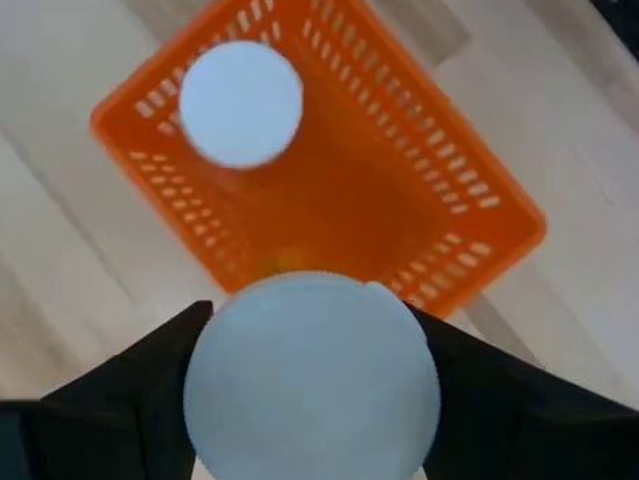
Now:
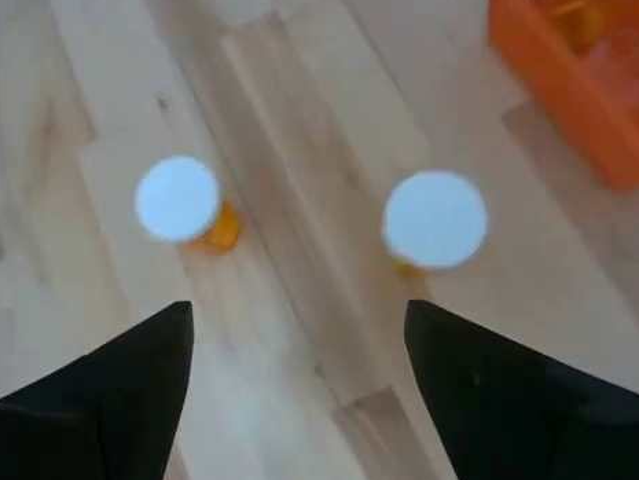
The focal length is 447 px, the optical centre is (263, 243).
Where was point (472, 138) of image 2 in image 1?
[173, 287]
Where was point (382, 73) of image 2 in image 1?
[60, 218]
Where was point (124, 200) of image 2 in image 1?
out of view
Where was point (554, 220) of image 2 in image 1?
hidden
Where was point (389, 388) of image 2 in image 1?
out of view
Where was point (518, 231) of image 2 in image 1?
hidden
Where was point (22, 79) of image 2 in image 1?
out of view
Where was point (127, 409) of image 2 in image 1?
on the gripper
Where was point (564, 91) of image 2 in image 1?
[233, 260]
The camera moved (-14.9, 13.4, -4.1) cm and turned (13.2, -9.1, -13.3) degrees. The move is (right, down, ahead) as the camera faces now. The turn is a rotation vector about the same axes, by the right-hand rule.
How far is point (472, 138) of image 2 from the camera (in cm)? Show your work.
In image 1: (173, 287)
Lens distortion: small
Without the rotation = (173, 287) rotated by (-13.2, 9.1, 13.3) degrees = (222, 378)
Shift in x = 222 - 472 = -250 px
Pixels from centre = 222 - 263 = -41 px
Depth = (focal length × move right - pixels from centre × move ahead) / shift = (447 × (-14.9) - (-41) × (-4.1)) / (-250) = (-6660.3 - 168.1) / (-250) = -6828.4 / (-250) = 27.3 cm
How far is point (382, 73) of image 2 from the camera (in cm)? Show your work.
In image 1: (60, 218)
Lens distortion: small
Without the rotation = (60, 218) rotated by (-13.2, 9.1, 13.3) degrees = (139, 284)
Shift in x = 139 - 382 = -243 px
Pixels from centre = 139 - 263 = -124 px
Depth = (focal length × move right - pixels from centre × move ahead) / shift = (447 × (-14.9) - (-124) × (-4.1)) / (-243) = (-6660.3 - 508.4) / (-243) = -7168.7 / (-243) = 29.5 cm
